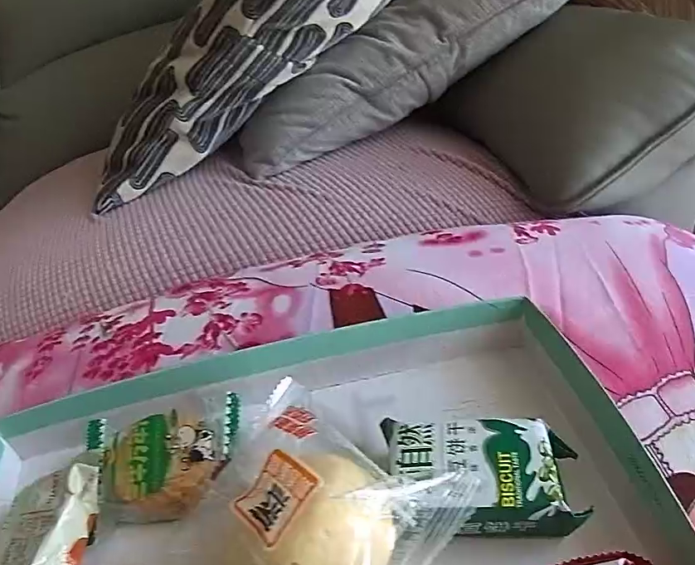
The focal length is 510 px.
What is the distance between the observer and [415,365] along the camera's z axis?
250 millimetres

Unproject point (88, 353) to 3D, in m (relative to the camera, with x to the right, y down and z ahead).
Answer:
(-0.166, 0.037, 0.297)

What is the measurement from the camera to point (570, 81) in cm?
41.8

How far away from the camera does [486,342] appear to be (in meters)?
0.251

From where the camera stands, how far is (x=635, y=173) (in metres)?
0.394

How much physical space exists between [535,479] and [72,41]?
1.039 meters

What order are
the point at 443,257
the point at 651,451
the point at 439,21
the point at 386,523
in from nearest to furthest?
the point at 386,523 < the point at 651,451 < the point at 443,257 < the point at 439,21

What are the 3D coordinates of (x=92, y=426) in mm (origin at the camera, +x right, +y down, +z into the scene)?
(-125, 64, 220)

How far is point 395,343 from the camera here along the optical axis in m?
0.246

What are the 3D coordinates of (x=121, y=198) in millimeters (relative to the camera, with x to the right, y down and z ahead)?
(-218, -93, 468)

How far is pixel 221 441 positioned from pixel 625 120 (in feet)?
1.330

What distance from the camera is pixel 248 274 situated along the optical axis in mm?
347

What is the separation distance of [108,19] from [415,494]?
99.8cm

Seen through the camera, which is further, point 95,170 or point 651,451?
point 95,170

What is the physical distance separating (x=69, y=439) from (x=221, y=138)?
0.333m

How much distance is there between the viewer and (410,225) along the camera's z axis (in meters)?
0.405

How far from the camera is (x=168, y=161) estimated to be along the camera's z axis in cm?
46.5

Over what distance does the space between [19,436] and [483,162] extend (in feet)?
1.425

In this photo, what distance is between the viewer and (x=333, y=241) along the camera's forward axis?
15.13 inches

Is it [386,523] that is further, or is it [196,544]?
[196,544]

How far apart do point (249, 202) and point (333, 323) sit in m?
0.193

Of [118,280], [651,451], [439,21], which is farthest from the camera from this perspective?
[439,21]

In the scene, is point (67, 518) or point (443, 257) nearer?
point (67, 518)
